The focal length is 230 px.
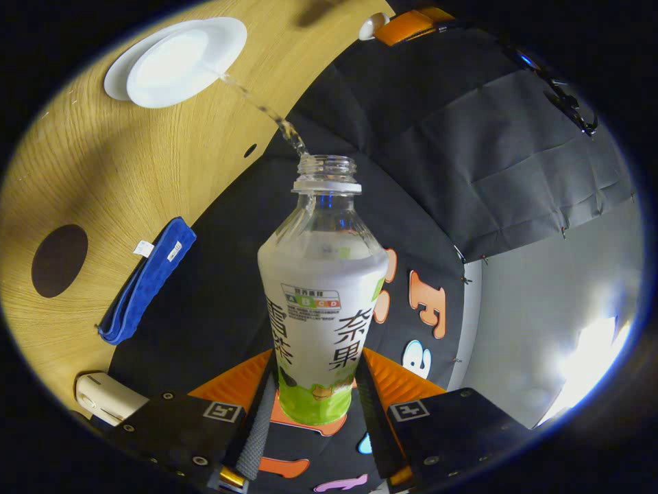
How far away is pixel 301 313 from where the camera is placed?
81mm

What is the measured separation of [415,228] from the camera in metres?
0.90

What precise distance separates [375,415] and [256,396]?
0.179 feet

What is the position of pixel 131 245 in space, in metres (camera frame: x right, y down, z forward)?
(-0.291, -0.006, 0.226)

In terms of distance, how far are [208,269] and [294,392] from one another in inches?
17.34

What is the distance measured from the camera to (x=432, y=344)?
78.8cm

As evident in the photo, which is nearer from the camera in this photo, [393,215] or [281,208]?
[281,208]

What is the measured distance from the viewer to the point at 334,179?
86mm

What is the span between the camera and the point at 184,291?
40.5 centimetres

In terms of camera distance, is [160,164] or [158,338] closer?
[160,164]

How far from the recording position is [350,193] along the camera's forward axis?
89mm

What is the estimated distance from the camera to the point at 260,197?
23.51 inches

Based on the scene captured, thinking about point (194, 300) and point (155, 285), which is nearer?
point (155, 285)

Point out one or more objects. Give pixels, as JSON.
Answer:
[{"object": "water bottle", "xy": [321, 302]}]

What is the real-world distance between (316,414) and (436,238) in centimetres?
107.3

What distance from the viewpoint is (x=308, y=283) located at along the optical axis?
74mm

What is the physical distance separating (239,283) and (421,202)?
87.8 cm

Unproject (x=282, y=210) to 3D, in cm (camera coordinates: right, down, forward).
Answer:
(-13.2, -12.1, 61.4)
